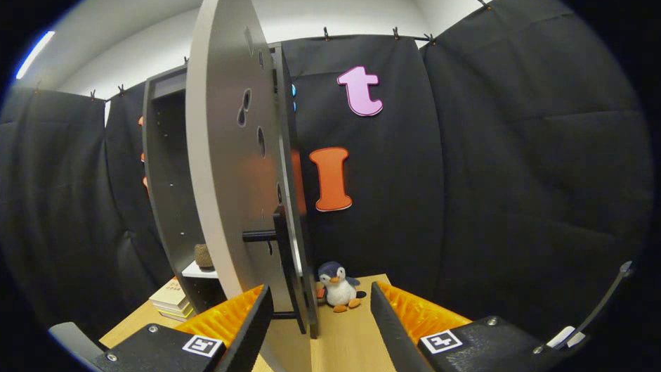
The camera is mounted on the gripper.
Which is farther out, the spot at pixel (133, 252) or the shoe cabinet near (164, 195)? the spot at pixel (133, 252)
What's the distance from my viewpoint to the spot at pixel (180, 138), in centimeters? approx. 60.7 cm
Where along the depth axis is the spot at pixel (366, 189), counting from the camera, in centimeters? approx. 101.1 cm
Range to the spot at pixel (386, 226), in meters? approx. 1.026 m
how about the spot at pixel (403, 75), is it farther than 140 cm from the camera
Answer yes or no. no
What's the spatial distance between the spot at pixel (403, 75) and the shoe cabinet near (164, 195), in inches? approx. 44.6 in
